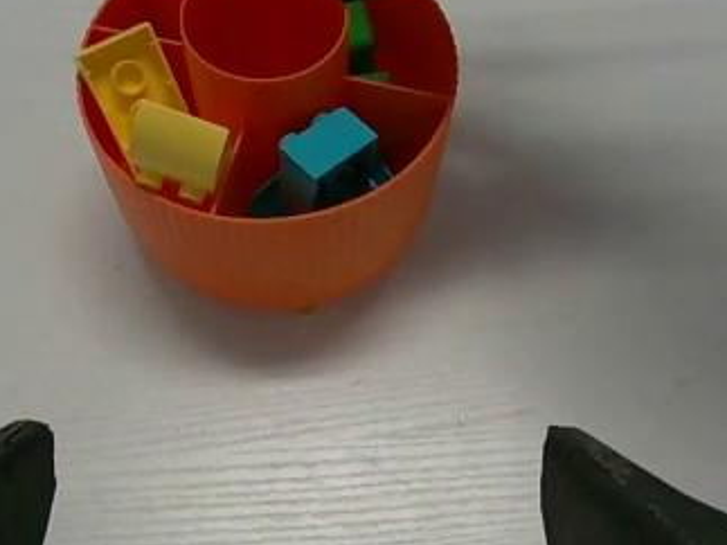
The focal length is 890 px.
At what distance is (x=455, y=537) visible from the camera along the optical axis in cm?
35.9

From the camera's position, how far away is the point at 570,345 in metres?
0.403

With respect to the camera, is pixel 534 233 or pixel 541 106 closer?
pixel 534 233

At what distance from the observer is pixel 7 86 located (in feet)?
1.514

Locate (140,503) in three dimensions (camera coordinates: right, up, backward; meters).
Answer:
(-0.093, -0.097, -0.360)

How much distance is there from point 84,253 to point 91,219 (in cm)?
1.9

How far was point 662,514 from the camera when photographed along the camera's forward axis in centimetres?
10.1

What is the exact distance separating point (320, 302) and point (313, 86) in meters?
0.107

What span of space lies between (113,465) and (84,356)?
53mm

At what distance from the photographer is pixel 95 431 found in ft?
1.226

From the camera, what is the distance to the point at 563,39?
1.610ft

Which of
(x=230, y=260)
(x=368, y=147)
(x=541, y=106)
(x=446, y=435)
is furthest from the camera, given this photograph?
(x=541, y=106)

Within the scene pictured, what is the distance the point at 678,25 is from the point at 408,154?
8.61 inches

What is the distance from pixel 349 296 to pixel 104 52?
0.149 m

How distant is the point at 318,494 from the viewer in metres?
0.365

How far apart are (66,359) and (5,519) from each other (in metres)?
0.277

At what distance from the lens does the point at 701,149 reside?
0.459 metres

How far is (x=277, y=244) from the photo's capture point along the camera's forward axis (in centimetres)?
34.0

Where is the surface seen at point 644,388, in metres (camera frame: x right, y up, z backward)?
(0.125, -0.052, -0.394)

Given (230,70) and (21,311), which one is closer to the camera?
(230,70)

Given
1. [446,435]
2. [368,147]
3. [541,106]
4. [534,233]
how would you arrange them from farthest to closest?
[541,106] > [534,233] > [446,435] > [368,147]

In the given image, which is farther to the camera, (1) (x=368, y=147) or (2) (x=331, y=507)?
(2) (x=331, y=507)

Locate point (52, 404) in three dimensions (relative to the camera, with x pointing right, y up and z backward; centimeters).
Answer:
(-13.6, -5.8, -37.9)
